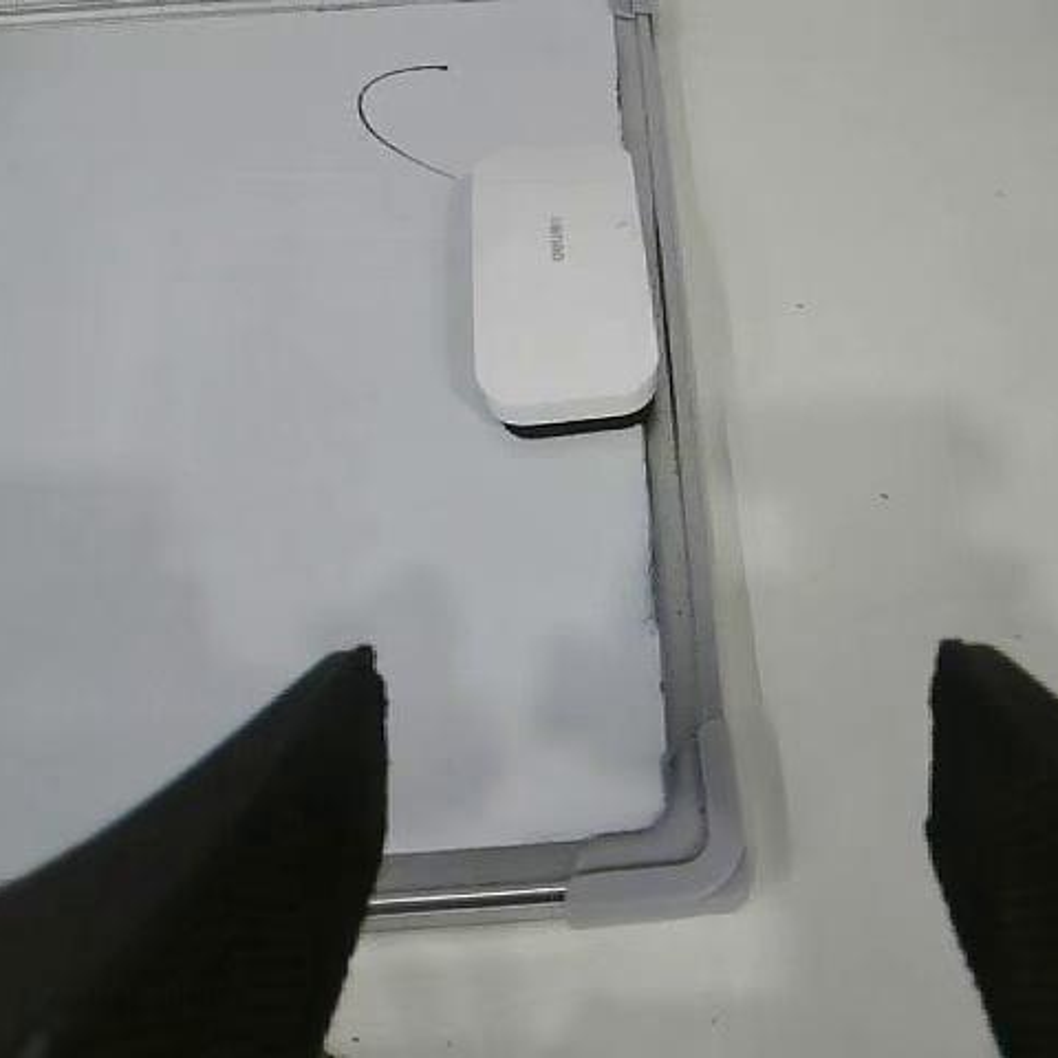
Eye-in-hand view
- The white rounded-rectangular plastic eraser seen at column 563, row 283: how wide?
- The white rounded-rectangular plastic eraser seen at column 563, row 283: about 6.4cm.
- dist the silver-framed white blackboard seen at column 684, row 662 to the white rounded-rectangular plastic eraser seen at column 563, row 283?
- I get 15.1cm.
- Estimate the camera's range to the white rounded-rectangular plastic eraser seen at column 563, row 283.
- It's about 39.5cm away.
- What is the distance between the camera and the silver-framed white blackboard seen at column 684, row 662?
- Close to 32.5cm.
